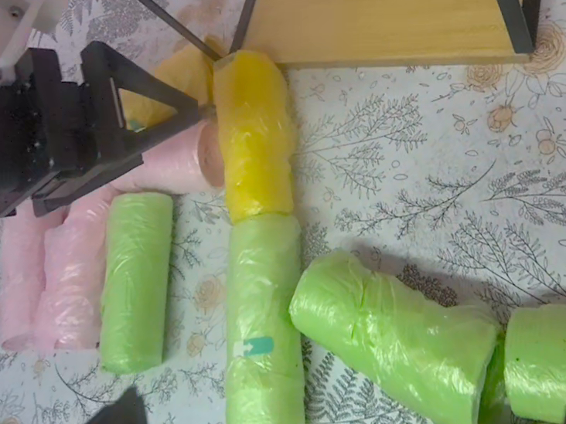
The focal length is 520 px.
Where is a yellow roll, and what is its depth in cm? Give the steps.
Location: (258, 129)
Endpoints: (247, 50), (266, 213)
Size in the image = √((266 - 247)² + (213 - 50)²) = 164 px
Real size ≈ 13.5 cm
Depth = focal length · real size / size in the image = 520 · 13.5 / 164 = 42.8 cm
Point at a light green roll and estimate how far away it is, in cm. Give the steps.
Location: (139, 225)
Endpoints: (105, 281), (167, 285)
Size in the image = √((167 - 105)² + (285 - 281)²) = 62 px
Real size ≈ 4.9 cm
Depth = focal length · real size / size in the image = 520 · 4.9 / 62 = 41.1 cm
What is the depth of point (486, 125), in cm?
37.6
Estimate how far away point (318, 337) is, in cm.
33.8
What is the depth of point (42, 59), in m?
0.282
